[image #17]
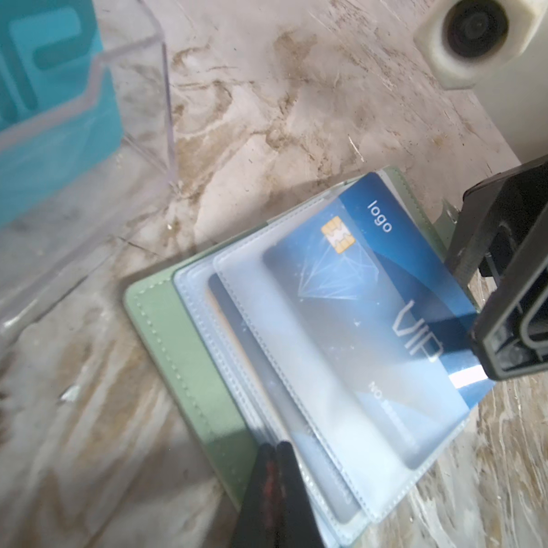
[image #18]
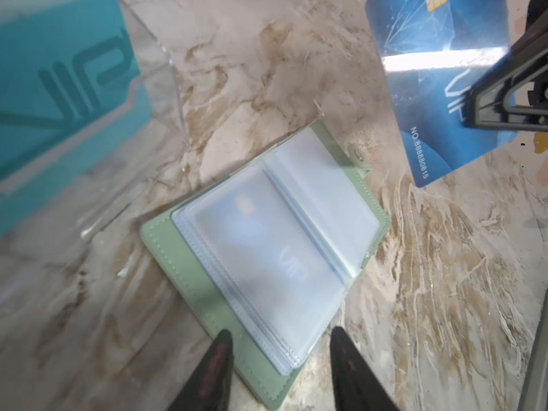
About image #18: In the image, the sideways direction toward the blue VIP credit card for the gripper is right.
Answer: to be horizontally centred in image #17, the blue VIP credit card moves left.
